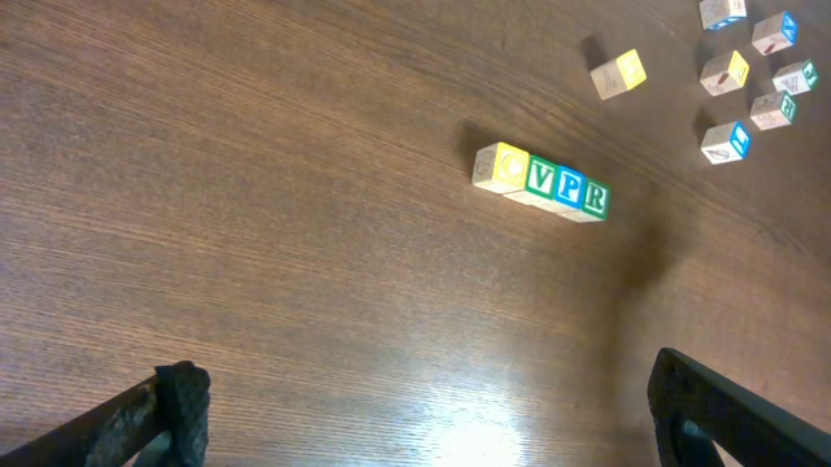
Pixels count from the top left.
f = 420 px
Q: how far to the yellow block @ column 630, row 66 from gripper tips in each direction
(1) right 197 mm, then down 41 mm, then forward 343 mm
(2) left 197 mm, then up 41 mm, then forward 343 mm
(3) left 197 mm, then down 41 mm, then forward 343 mm
(4) right 197 mm, then up 41 mm, then forward 343 mm
A: 4
